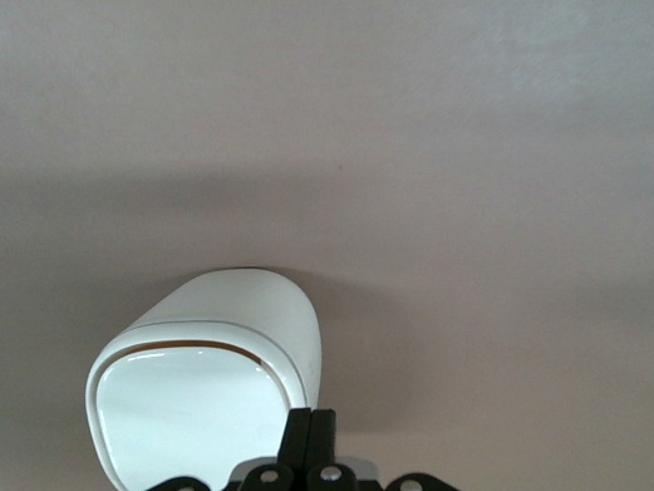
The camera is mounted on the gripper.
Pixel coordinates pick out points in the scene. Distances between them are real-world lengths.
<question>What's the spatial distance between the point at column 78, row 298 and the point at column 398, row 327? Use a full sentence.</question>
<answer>The distance of the point at column 78, row 298 from the point at column 398, row 327 is about 27.0 centimeters.</answer>
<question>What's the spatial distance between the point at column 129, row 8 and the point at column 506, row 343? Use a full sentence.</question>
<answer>The distance of the point at column 129, row 8 from the point at column 506, row 343 is about 38.2 centimeters.</answer>
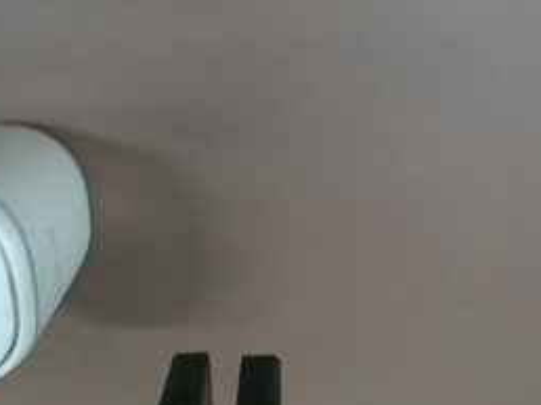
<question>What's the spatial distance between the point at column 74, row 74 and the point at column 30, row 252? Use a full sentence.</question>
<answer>The distance of the point at column 74, row 74 from the point at column 30, row 252 is about 14.0 centimeters.</answer>
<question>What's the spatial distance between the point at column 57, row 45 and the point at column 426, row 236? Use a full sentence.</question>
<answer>The distance of the point at column 57, row 45 from the point at column 426, row 236 is about 28.5 centimeters.</answer>
